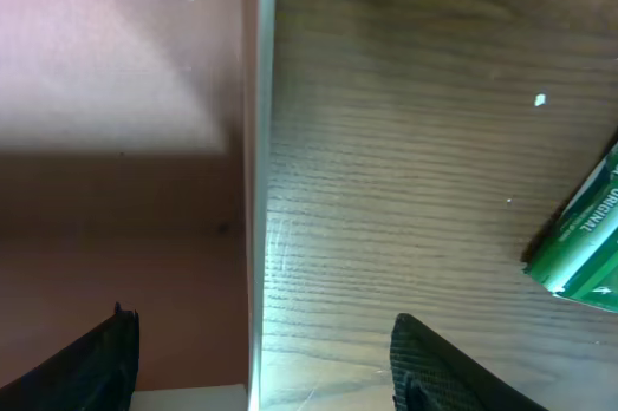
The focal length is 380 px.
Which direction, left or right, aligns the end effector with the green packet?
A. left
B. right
B
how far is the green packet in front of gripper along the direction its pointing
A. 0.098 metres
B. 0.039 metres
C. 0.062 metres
C
